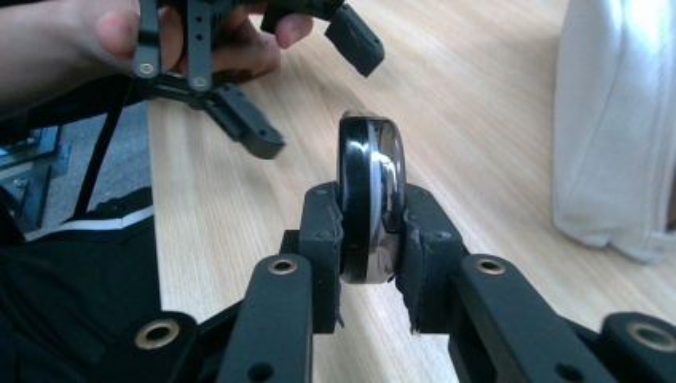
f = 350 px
Which is closest to the camera between the spot at (329, 302) and the spot at (577, 141)? Answer in JSON.
=> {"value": "spot at (329, 302)"}
Based on this photo, what's the distance between the spot at (75, 236) and the spot at (603, 214)? Give it in millimetres. Roughly is fine. Answer in JSON.
=> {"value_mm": 416}
how far between the spot at (577, 141) and the spot at (506, 246)
Give it in millimetres. Roughly is fine. Answer in JSON.
=> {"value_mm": 54}
Could you estimate how far the spot at (506, 246) is from the camera? Give it in millimetres. Roughly is fine. Answer in JSON.
=> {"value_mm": 158}
Now find how far the spot at (332, 104) is from the spot at (329, 302). Give it in millimetres. Roughly is fine. Answer in JSON.
=> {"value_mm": 186}
Give the depth of the spot at (603, 214) relative to the camera. Give it in millimetres. Roughly is fine. Answer in JSON.
=> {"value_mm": 137}
Tell me the distance from the viewpoint to the spot at (224, 288). Give it in millimetres. Roughly is fine. Answer in JSON.
=> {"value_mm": 160}
please estimate depth for the spot at (332, 104)
Give it in millimetres. Roughly is fine. Answer in JSON.
=> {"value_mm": 241}
